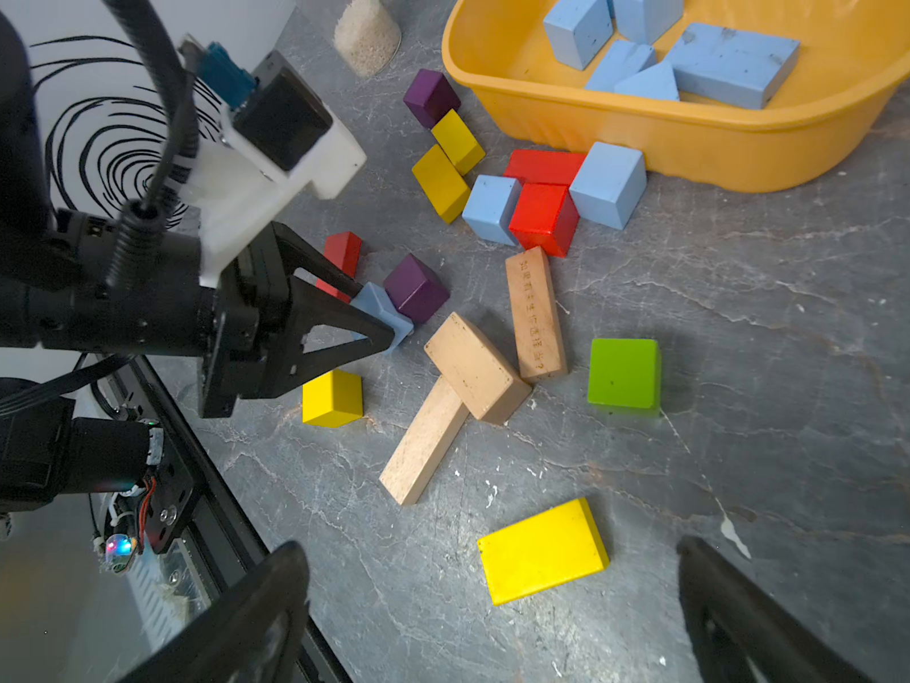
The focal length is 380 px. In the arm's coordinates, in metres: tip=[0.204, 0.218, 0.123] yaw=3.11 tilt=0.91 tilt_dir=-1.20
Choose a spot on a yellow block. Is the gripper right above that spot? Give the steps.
Yellow block: pixel (546, 551)
Spot straight below the gripper: (589, 526)
Offset right in the image ~ -0.022 m
Offset up in the image ~ -0.011 m
Image right, in the arm's axes = (cos(yaw), sin(yaw)) = (cos(3.11), sin(3.11)) = (-1.000, 0.032)
Image up, in the arm's axes = (-sin(yaw), cos(yaw)) = (-0.032, -1.000)
Move = offset right * image right + offset up * image up = -0.022 * (-1.000, 0.032) + (-0.011) * (-0.032, -1.000) = (0.022, 0.010) m
Target = tip + move = (0.204, 0.218) + (0.022, 0.010) = (0.226, 0.228) m
Distance to move = sqrt(0.022**2 + 0.010**2) = 0.024 m
Lined up (within 0.02 m)? 0.024 >= 0.02, so no
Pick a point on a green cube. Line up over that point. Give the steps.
Green cube: pixel (625, 361)
Spot straight below the gripper: (589, 526)
Offset right in the image ~ 0.027 m
Offset up in the image ~ 0.068 m
Image right, in the arm's axes = (cos(yaw), sin(yaw)) = (cos(3.11), sin(3.11)) = (-1.000, 0.032)
Image up, in the arm's axes = (-sin(yaw), cos(yaw)) = (-0.032, -1.000)
Move = offset right * image right + offset up * image up = 0.027 * (-1.000, 0.032) + 0.068 * (-0.032, -1.000) = (-0.029, -0.067) m
Target = tip + move = (0.204, 0.218) + (-0.029, -0.067) = (0.175, 0.151) m
Distance to move = sqrt((-0.029)**2 + (-0.067)**2) = 0.073 m
Lined up before moving (within 0.02 m)? 0.073 >= 0.02, so no
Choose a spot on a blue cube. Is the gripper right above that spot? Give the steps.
Blue cube: pixel (611, 181)
Spot straight below the gripper: (589, 526)
Offset right in the image ~ 0.030 m
Offset up in the image ~ 0.161 m
Image right, in the arm's axes = (cos(yaw), sin(yaw)) = (cos(3.11), sin(3.11)) = (-1.000, 0.032)
Image up, in the arm's axes = (-sin(yaw), cos(yaw)) = (-0.032, -1.000)
Move = offset right * image right + offset up * image up = 0.030 * (-1.000, 0.032) + 0.161 * (-0.032, -1.000) = (-0.035, -0.160) m
Target = tip + move = (0.204, 0.218) + (-0.035, -0.160) = (0.169, 0.058) m
Distance to move = sqrt((-0.035)**2 + (-0.160)**2) = 0.164 m
Lined up (within 0.02 m)? 0.164 >= 0.02, so no
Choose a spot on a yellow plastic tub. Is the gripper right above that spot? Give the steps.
Yellow plastic tub: pixel (868, 41)
Spot straight below the gripper: (589, 526)
Offset right in the image ~ 0.155 m
Offset up in the image ~ 0.211 m
Image right, in the arm's axes = (cos(yaw), sin(yaw)) = (cos(3.11), sin(3.11)) = (-1.000, 0.032)
Image up, in the arm's axes = (-sin(yaw), cos(yaw)) = (-0.032, -1.000)
Move = offset right * image right + offset up * image up = 0.155 * (-1.000, 0.032) + 0.211 * (-0.032, -1.000) = (-0.162, -0.206) m
Target = tip + move = (0.204, 0.218) + (-0.162, -0.206) = (0.042, 0.012) m
Distance to move = sqrt((-0.162)**2 + (-0.206)**2) = 0.262 m
Lined up (within 0.02 m)? 0.262 >= 0.02, so no
